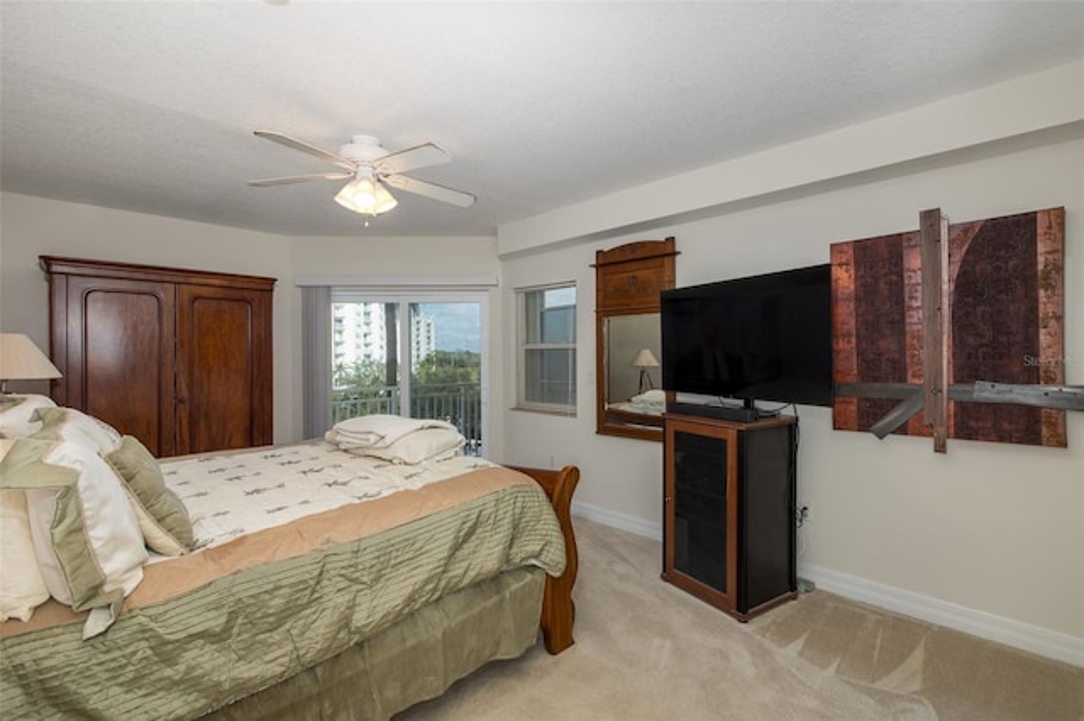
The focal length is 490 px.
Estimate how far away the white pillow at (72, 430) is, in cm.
171.3
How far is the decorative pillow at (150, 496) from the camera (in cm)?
146.8
